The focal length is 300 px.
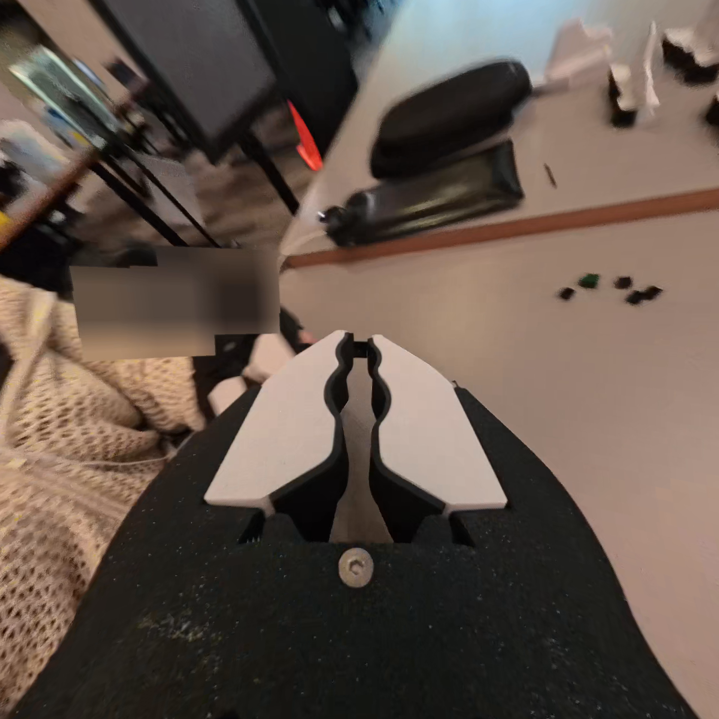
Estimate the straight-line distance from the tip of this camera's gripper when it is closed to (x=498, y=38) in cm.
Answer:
66.9

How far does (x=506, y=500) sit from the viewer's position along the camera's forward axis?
6.4 centimetres

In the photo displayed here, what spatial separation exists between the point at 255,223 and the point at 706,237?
2306mm

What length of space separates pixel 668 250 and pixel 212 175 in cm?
375.6

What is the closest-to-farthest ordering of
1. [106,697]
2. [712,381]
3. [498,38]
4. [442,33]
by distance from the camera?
[106,697] < [712,381] < [498,38] < [442,33]

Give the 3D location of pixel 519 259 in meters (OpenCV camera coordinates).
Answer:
(0.151, -0.094, 0.285)

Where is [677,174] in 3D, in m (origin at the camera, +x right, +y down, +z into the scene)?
(0.255, -0.149, 0.243)

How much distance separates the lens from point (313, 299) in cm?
37.8

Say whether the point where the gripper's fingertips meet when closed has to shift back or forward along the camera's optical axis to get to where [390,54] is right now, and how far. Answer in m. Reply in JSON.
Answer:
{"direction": "forward", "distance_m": 0.532}

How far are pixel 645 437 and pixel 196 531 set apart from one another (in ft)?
0.794

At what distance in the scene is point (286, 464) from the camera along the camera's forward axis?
0.071 metres

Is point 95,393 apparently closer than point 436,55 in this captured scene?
Yes

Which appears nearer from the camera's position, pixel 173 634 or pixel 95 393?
pixel 173 634

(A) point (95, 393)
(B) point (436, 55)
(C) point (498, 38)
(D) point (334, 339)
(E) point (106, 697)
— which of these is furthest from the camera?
(B) point (436, 55)

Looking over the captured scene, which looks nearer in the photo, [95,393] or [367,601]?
[367,601]

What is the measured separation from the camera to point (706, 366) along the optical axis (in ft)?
0.621

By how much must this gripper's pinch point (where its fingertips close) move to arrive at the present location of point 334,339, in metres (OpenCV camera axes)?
(-0.010, 0.002, -0.026)

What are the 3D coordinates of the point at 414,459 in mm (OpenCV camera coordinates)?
(13, 24, 72)

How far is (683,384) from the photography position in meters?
0.190

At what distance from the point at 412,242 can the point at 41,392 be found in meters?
0.391

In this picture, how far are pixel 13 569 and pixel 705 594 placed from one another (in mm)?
429

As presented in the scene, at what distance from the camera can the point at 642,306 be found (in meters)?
0.222

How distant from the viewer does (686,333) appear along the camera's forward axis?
20.3 cm

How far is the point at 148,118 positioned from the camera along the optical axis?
3816 millimetres

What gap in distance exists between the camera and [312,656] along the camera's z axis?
41 millimetres

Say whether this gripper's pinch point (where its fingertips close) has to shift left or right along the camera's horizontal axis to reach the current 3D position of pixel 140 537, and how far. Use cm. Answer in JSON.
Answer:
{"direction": "left", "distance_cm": 4.1}

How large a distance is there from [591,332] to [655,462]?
9.5 cm
